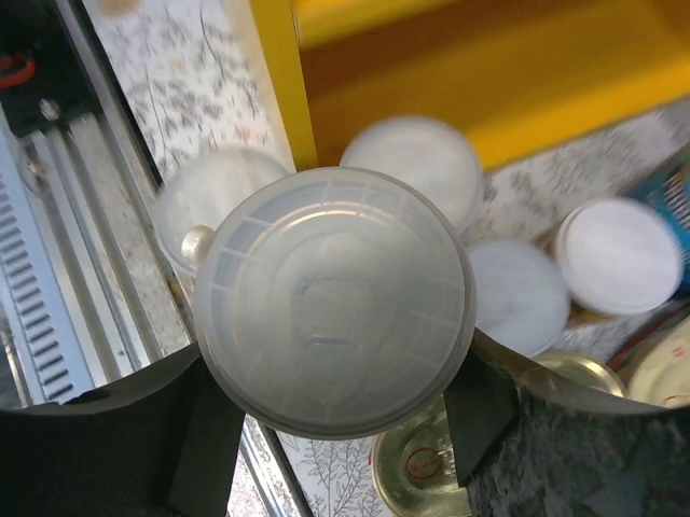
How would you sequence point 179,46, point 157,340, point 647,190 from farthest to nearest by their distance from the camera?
point 179,46 → point 157,340 → point 647,190

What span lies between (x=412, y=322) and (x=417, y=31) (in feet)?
1.101

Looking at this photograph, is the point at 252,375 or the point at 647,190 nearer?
the point at 252,375

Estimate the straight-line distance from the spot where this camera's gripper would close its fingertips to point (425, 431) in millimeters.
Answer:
123

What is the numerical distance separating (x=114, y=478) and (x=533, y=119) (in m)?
0.351

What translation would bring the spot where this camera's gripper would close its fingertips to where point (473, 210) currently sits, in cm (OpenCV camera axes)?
(5.8, -4.3, 4.3)

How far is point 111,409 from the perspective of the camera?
6.1 cm

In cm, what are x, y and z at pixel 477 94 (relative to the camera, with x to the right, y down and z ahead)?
(10.3, -13.6, 33.6)

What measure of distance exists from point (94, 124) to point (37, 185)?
2.61 inches

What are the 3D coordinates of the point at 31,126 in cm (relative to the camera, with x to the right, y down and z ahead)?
(-25.5, -11.0, 33.5)

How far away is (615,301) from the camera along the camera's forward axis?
220mm

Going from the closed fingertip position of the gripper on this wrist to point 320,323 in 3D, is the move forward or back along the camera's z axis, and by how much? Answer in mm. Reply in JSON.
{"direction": "back", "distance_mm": 51}

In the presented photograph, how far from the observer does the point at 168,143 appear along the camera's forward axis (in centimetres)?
33.8

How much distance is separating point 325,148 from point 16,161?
25.0cm

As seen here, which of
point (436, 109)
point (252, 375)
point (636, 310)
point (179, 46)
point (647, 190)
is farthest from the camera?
point (179, 46)

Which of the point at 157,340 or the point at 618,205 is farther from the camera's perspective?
the point at 157,340

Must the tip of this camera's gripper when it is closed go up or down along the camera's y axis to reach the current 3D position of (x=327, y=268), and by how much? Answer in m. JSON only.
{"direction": "up", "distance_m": 0.017}

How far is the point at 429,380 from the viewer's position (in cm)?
9.6

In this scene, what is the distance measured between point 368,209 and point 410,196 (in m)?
0.011

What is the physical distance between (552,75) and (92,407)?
0.384 m

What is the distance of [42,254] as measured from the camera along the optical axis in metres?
0.313

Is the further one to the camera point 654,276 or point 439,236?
point 654,276

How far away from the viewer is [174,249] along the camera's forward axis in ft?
0.604

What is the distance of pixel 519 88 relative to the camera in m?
0.336

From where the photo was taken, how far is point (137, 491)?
0.219ft

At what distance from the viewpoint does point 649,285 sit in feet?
0.724

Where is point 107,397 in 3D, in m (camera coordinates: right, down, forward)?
(-0.041, 0.023, 0.071)
